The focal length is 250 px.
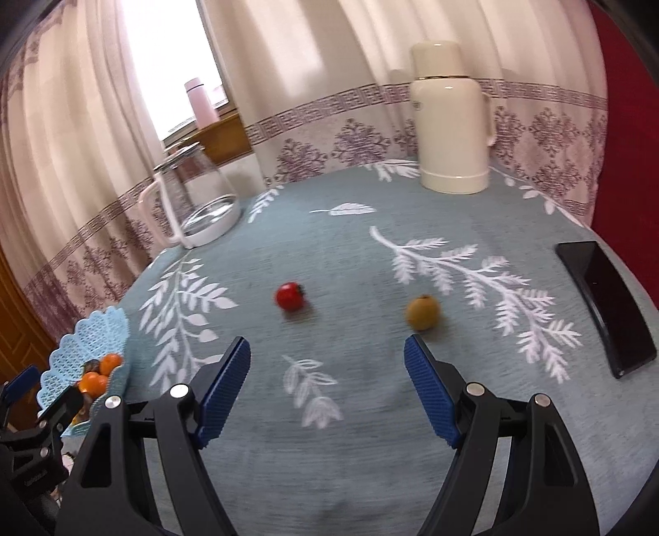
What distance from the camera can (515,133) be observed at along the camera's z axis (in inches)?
19.90

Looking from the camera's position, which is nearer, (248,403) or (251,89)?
(248,403)

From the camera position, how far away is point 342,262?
28.9 centimetres

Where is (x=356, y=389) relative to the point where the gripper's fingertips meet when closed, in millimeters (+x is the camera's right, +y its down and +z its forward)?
(20, 49, 41)

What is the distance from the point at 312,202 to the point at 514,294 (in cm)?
35.5

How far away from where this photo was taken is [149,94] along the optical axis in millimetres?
536

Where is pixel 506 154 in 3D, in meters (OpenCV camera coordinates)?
(0.446, -0.291, 0.466)

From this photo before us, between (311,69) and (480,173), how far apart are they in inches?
17.12

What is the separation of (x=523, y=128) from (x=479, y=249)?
61.6cm

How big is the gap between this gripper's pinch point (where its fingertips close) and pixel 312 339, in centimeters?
9.3

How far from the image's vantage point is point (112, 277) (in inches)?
26.55

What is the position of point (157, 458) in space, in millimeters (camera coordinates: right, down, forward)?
(-151, 165, 140)

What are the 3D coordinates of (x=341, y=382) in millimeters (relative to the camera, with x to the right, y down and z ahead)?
(10, 83, 178)

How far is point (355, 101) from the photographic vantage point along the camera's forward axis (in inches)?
18.98

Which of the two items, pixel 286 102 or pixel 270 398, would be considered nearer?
pixel 270 398

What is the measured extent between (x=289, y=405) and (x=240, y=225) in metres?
0.380

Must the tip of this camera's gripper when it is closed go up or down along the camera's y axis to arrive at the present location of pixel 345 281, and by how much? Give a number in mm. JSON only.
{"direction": "up", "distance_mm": 27}

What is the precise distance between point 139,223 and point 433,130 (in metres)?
0.810

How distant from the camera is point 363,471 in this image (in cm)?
12.1

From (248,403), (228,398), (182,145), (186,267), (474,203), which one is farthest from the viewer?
(182,145)

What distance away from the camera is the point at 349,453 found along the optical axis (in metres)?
0.134

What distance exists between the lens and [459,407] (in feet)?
0.215

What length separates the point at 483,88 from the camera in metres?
0.394

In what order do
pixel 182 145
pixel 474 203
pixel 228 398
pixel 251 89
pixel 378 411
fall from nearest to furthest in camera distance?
pixel 228 398 → pixel 378 411 → pixel 474 203 → pixel 251 89 → pixel 182 145

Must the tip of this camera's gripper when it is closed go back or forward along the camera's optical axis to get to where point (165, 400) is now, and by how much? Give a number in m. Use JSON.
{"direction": "back", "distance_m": 0.068}

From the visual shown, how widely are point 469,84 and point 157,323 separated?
56.5 centimetres

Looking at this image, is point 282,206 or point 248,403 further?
point 282,206
